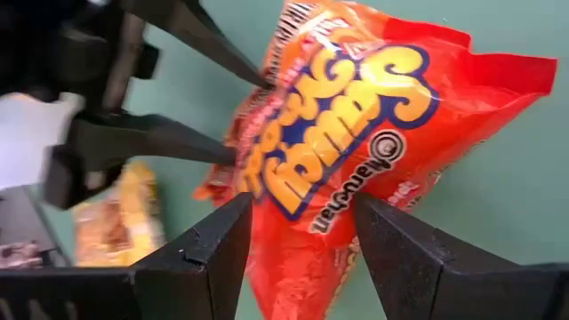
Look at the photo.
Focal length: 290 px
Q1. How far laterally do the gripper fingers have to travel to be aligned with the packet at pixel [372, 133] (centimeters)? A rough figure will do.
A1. right 2

